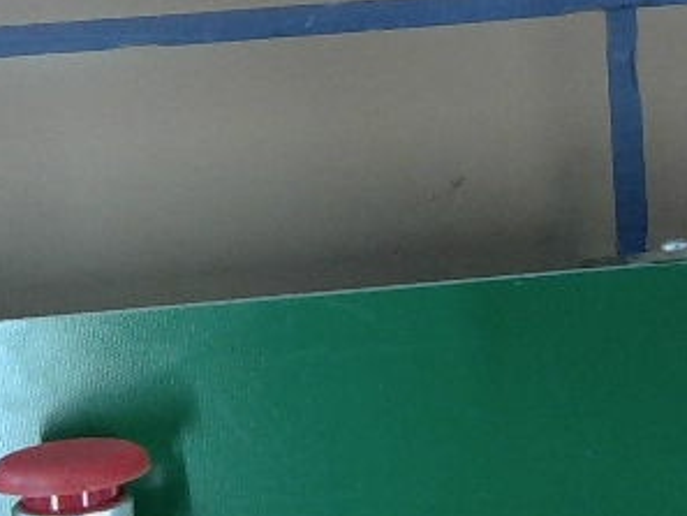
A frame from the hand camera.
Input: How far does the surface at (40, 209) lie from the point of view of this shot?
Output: 13.9 inches
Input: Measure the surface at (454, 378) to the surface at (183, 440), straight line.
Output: 2.8 inches
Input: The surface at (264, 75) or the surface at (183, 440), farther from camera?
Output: The surface at (264, 75)
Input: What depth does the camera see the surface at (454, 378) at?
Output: 10.9 inches
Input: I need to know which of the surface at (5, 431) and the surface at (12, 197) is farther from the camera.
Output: The surface at (12, 197)
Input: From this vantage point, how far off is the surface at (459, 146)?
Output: 13.8 inches
